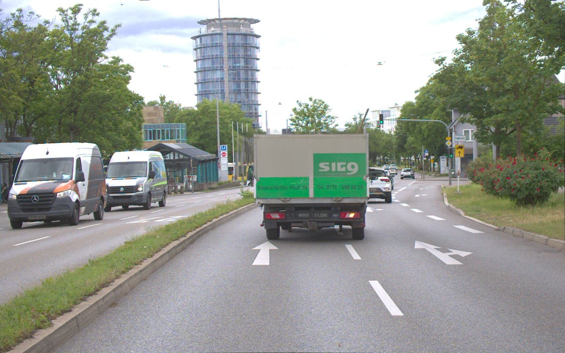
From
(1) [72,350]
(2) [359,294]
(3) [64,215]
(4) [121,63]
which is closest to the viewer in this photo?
(1) [72,350]

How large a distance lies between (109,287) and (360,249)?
25.5ft

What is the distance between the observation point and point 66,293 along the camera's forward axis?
10225mm

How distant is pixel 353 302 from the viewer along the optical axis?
11205 millimetres

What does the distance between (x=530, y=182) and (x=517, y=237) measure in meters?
9.92

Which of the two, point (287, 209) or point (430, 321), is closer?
point (430, 321)

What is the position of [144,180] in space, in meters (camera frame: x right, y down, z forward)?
(-5.78, 0.30, 42.99)

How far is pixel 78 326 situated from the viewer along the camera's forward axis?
886 centimetres

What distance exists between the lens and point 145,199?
42.7 metres

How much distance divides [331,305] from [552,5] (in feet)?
38.9

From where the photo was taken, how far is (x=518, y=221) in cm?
2536

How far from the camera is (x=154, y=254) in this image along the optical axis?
15.1 meters

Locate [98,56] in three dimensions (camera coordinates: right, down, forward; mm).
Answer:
(-13308, -8468, 73548)

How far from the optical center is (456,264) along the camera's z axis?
50.5 feet

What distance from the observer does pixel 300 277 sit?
13734 millimetres

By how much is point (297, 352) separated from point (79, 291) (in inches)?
123

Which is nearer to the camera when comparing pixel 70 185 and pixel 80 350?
pixel 80 350

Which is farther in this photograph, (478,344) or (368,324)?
(368,324)

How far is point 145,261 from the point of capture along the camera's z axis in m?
14.0

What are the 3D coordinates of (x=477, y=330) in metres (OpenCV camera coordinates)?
(1.82, 1.45, 9.32)

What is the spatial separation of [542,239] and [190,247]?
676 centimetres

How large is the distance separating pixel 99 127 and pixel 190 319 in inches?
2785

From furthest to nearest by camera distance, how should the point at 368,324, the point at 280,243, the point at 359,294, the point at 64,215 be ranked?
the point at 64,215
the point at 280,243
the point at 359,294
the point at 368,324
